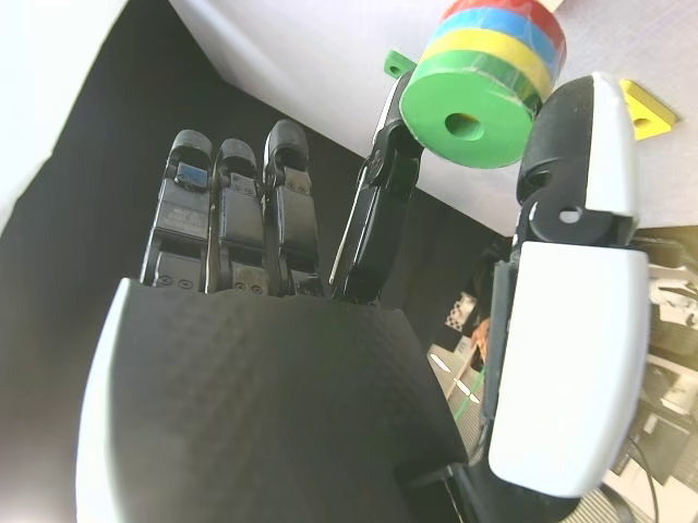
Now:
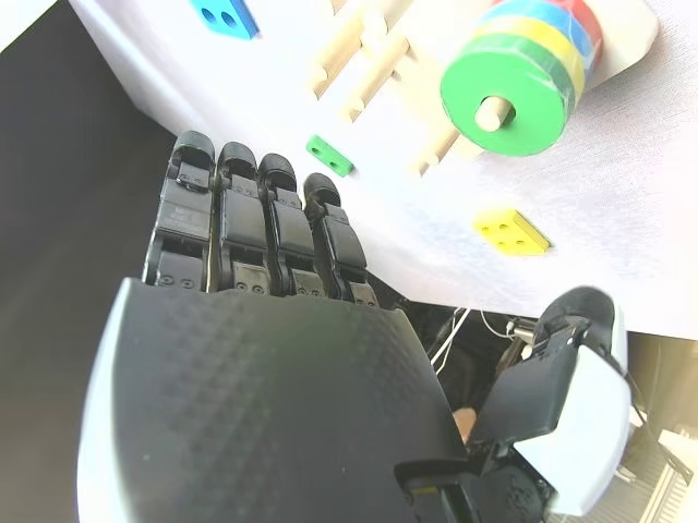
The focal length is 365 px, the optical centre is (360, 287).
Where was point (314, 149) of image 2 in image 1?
[393, 68]
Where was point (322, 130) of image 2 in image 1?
[399, 42]
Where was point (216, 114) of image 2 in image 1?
[293, 60]
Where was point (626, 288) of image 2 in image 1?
out of view
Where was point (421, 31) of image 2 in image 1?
out of view
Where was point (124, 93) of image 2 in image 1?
[209, 63]
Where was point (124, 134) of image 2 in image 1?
[214, 105]
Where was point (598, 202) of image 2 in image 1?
out of view
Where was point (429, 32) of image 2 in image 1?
out of view
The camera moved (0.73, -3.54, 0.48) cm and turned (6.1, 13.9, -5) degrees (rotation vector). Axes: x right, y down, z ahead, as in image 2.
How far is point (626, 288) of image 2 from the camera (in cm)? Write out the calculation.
Same point in image 1: out of view, so can't triangulate
Depth by eye ≈ 27.8 cm
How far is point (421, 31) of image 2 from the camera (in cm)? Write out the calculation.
Same point in image 1: out of view, so can't triangulate
Depth by eye ≈ 14.8 cm
